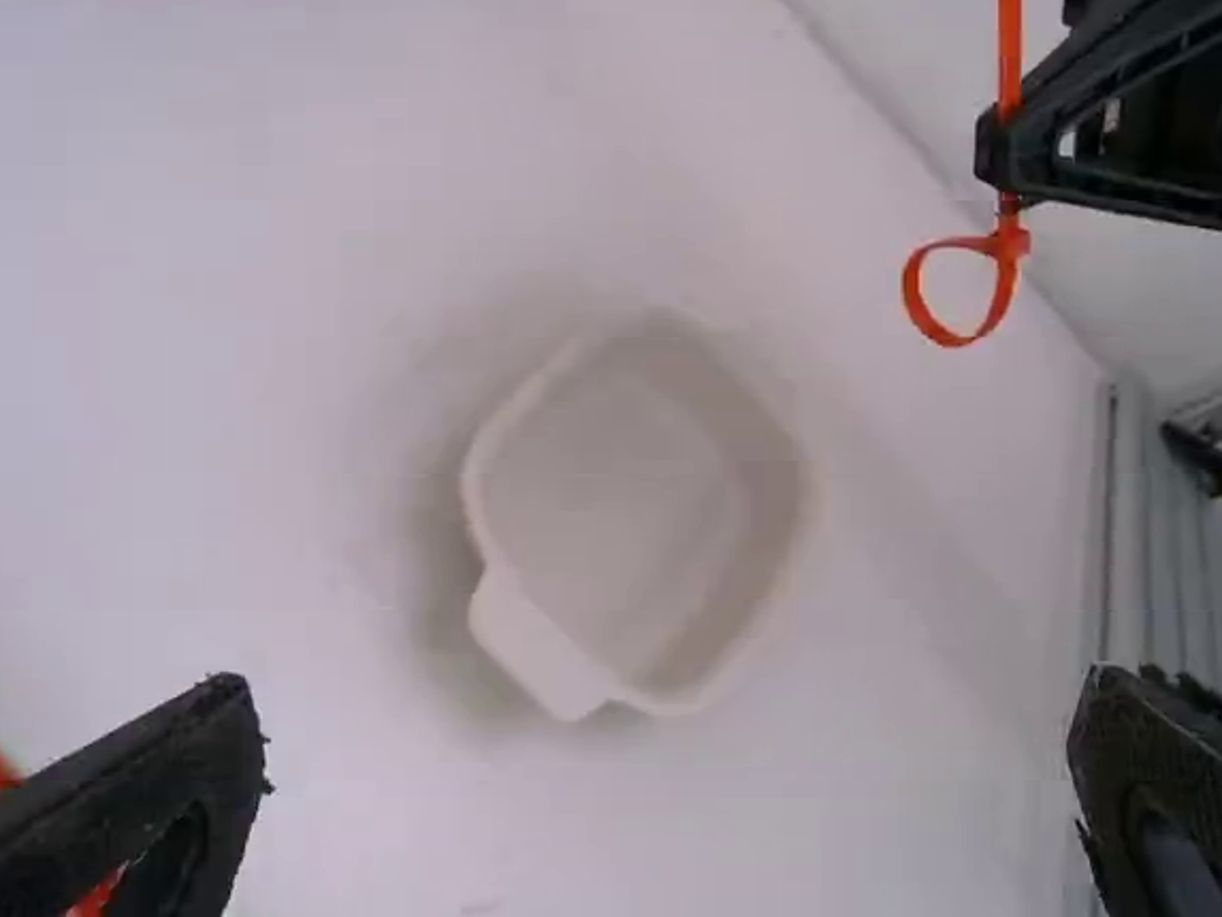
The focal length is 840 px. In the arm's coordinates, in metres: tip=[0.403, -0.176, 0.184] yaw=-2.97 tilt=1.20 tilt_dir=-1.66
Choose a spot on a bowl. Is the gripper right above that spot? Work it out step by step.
Bowl: pixel (470, 512)
Going straight down, the gripper lands: below the picture
Error right in the picture ≈ 0.030 m
Error up in the picture ≈ 0.125 m
Picture right, in the arm's axes = (cos(yaw), sin(yaw)) = (cos(-2.97), sin(-2.97)) = (-0.985, -0.171)
Picture up, in the arm's axes = (-sin(yaw), cos(yaw)) = (0.171, -0.985)
Move = error right × picture right + error up × picture up = 0.030 × (-0.985, -0.171) + 0.125 × (0.171, -0.985) = (-0.008, -0.128) m
Goal = tip + move = (0.403, -0.176) + (-0.008, -0.128) = (0.395, -0.304) m
Length of the move = √((-0.008)² + (-0.128)²) = 0.128 m
Lined up (within 0.02 m)? 0.128 ≥ 0.02, so no
